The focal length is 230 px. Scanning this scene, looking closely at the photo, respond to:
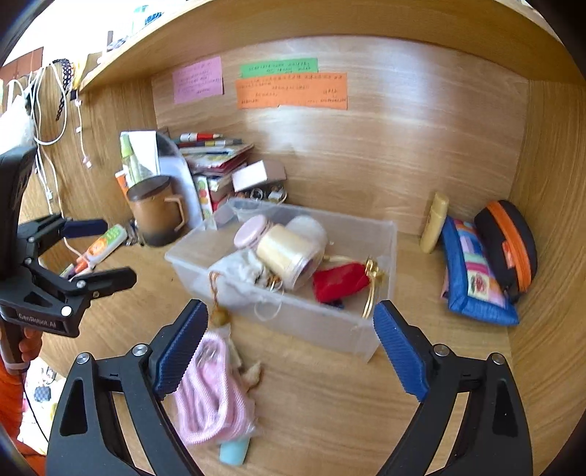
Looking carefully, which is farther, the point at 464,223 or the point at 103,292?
the point at 464,223

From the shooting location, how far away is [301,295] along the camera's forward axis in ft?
0.96

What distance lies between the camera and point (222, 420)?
0.423 feet

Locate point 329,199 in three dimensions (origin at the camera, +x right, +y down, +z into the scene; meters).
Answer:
(0.076, -0.084, 0.419)

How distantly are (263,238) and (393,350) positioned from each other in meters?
0.22

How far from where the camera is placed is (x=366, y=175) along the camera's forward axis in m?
0.37

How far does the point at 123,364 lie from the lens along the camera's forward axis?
55 mm

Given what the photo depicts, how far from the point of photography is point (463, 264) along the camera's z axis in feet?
0.75

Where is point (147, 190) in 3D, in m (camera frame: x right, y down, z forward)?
(-0.242, -0.090, 0.325)

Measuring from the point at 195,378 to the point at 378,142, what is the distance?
15.91 inches

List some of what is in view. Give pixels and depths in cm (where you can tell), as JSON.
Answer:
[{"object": "wooden back wall", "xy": [403, 147], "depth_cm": 31.1}, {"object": "clear plastic bin", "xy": [381, 238]}]

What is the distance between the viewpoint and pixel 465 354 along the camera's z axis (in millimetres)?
190

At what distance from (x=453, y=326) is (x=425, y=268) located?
0.374 ft

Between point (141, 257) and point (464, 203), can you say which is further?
point (141, 257)

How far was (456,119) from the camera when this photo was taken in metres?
0.24

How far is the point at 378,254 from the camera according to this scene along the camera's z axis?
1.026 feet

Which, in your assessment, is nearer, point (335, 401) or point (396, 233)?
point (335, 401)

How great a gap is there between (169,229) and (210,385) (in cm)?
30.4
